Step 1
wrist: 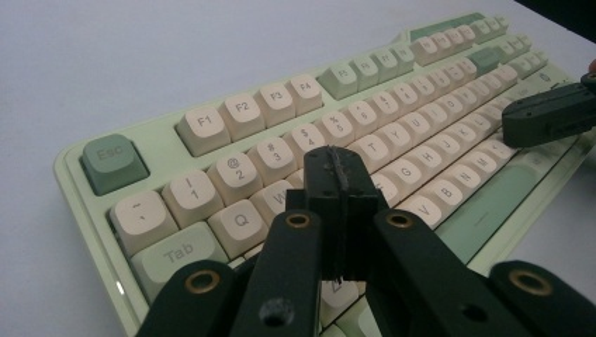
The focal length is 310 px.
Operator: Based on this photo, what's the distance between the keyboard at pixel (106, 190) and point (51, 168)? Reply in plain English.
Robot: Close to 5.8 cm.
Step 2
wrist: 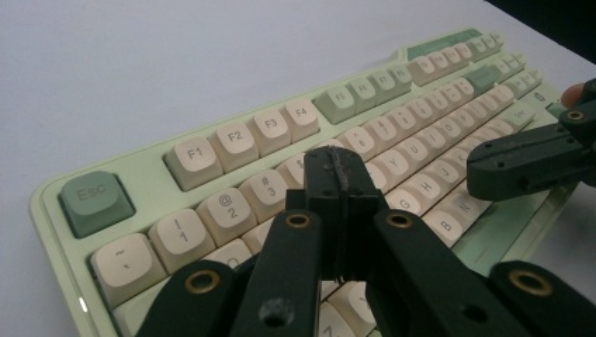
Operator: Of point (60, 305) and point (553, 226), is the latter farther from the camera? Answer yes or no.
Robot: yes
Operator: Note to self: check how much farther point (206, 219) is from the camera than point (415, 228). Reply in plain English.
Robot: Point (206, 219) is 4.3 cm farther back.
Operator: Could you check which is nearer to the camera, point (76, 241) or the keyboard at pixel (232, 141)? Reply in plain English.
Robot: point (76, 241)
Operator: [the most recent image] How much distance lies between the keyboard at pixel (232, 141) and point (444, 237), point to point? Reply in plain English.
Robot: My estimate is 10.2 cm.
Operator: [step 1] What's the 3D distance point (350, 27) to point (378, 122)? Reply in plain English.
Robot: About 16.8 cm, straight-line.
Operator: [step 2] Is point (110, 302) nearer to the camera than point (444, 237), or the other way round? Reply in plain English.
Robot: That would be point (110, 302).
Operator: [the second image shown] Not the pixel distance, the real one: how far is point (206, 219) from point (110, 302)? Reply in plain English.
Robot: Estimated: 3.8 cm.
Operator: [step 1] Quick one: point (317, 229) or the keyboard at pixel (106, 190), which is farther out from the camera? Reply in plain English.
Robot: My answer is the keyboard at pixel (106, 190).
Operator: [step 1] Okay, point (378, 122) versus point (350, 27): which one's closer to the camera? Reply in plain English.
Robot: Going with point (378, 122).
